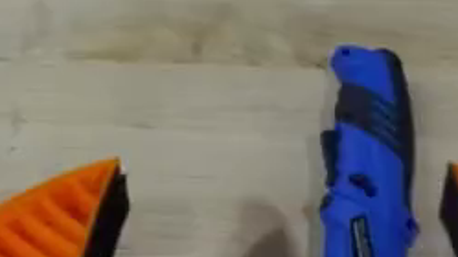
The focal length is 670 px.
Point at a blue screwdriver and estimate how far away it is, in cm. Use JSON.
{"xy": [368, 149], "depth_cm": 38.8}
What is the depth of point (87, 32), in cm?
46.2
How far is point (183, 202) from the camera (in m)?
0.424
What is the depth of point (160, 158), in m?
0.432
